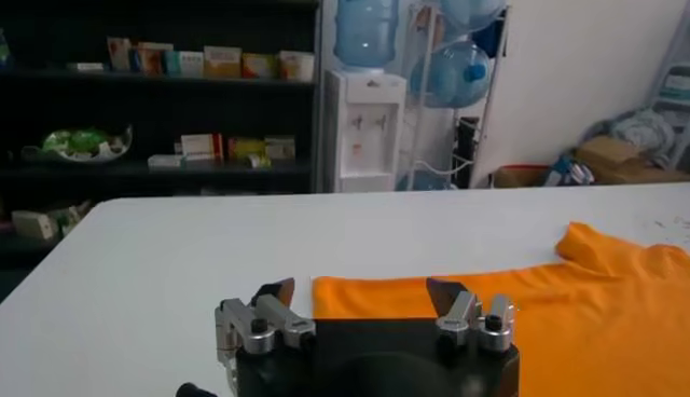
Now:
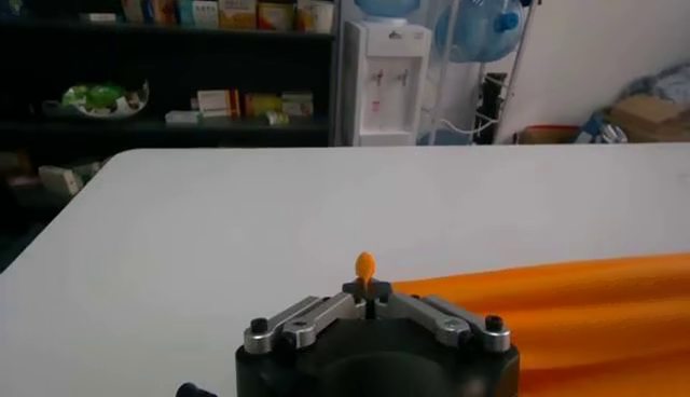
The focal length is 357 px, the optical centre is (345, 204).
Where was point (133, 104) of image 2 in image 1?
[115, 148]
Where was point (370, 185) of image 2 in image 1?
[349, 231]
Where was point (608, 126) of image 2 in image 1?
[575, 166]
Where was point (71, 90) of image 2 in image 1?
[53, 135]
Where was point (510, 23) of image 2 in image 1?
[478, 73]
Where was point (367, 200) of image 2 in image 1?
[346, 246]
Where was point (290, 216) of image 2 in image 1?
[271, 264]
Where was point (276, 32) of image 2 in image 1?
[259, 81]
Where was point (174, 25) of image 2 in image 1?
[160, 74]
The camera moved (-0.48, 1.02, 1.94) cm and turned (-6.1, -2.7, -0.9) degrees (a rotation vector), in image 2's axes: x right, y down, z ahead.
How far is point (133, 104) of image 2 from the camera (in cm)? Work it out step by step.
Same point in image 1: (115, 148)
Lens distortion: small
With the camera's turn undone = (115, 148) rotated by (6.1, 2.7, 0.9) degrees = (134, 107)
Shift in y = 107 - 104 = 3 px, too small to triangulate
Depth by eye: about 150.2 cm
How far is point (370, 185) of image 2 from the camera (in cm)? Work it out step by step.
Same point in image 1: (349, 231)
Lens distortion: small
With the camera's turn undone = (349, 231) rotated by (6.1, 2.7, 0.9) degrees = (366, 193)
Shift in y = 193 - 185 = 8 px, too small to triangulate
Depth by eye: about 46.5 cm
